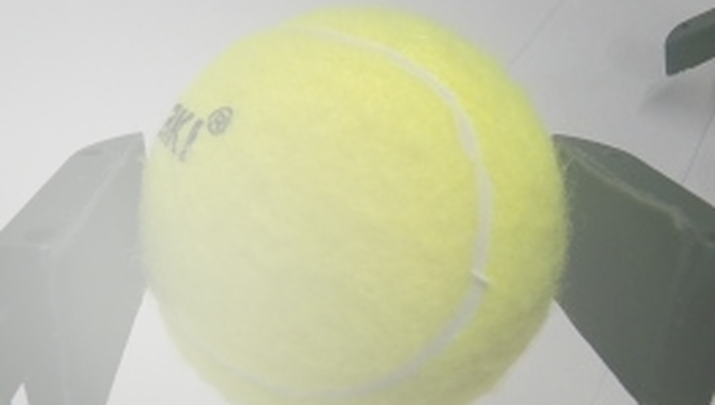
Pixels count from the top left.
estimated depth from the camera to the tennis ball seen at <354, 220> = 6.2 centimetres
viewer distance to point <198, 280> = 6.8 centimetres
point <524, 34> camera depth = 31.7 centimetres
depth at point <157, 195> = 7.2 centimetres
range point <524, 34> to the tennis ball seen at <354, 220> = 28.3 centimetres
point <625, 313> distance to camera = 8.8 centimetres
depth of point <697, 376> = 8.2 centimetres
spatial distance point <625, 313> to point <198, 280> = 6.0 centimetres
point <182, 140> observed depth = 6.9 centimetres
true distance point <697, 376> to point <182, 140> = 7.3 centimetres
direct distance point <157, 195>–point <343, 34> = 3.0 centimetres
